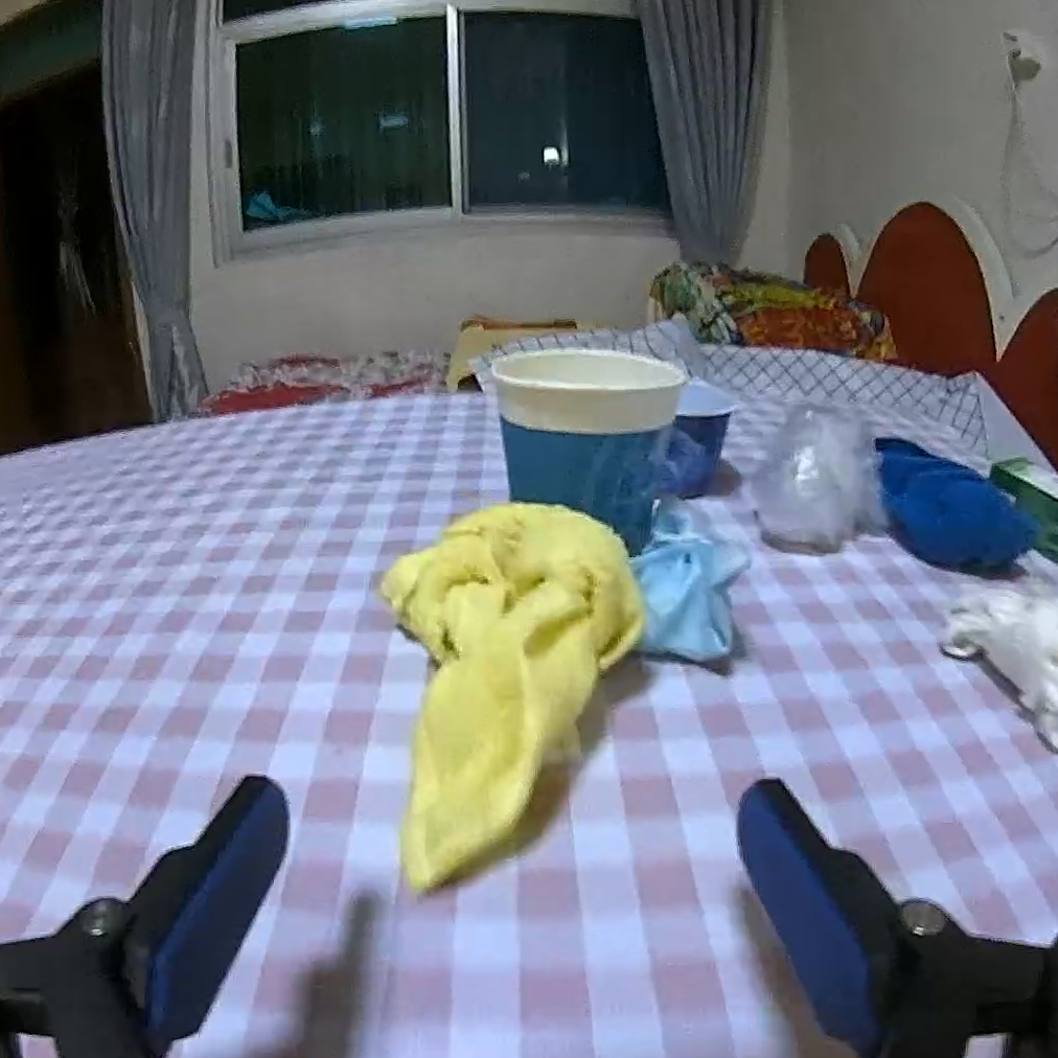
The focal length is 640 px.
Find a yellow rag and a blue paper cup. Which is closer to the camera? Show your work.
Yellow rag: at (522, 601), depth ≈ 17.3 cm
Blue paper cup: at (585, 417), depth ≈ 21.4 cm
Depths: 17.3 < 21.4
Closer to the camera: yellow rag
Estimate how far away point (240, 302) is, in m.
1.970
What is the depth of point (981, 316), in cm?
104.6
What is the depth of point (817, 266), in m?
1.741
